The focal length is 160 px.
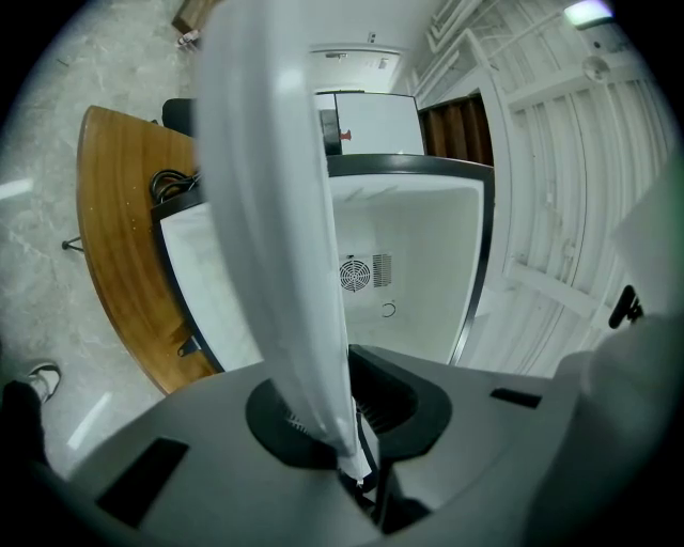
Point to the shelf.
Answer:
[271, 202]

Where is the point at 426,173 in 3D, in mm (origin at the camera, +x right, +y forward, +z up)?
(88, 143, 103)

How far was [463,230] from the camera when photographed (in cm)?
18.1

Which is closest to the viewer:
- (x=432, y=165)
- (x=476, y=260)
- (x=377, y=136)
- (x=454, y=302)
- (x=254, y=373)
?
(x=254, y=373)

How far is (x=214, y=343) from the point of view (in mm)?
217

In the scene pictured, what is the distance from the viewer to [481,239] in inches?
6.70

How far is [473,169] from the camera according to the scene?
0.14 meters

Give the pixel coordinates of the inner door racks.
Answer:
[557,213]

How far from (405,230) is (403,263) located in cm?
8.4

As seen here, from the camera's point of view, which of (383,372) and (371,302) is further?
(371,302)

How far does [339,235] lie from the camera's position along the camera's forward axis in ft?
1.19

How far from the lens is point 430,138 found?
1463 mm

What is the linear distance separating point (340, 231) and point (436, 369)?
1.080 feet

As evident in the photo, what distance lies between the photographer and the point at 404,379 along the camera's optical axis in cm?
6.1

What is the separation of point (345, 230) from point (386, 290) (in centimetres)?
18.9

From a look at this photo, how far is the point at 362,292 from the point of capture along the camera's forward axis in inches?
16.30

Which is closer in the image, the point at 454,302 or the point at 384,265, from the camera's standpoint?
the point at 454,302

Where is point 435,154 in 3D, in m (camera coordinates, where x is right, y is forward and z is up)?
(1.102, 1.516, 1.398)

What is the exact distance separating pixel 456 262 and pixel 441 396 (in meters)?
0.21
